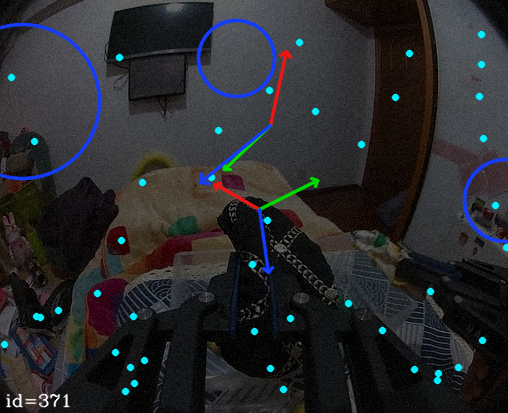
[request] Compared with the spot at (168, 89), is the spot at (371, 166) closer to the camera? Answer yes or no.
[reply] No.
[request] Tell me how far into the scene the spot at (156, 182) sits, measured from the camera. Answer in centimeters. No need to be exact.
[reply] 68
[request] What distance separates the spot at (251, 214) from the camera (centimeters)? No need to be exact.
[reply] 13
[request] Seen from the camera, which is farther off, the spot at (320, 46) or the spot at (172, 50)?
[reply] spot at (320, 46)
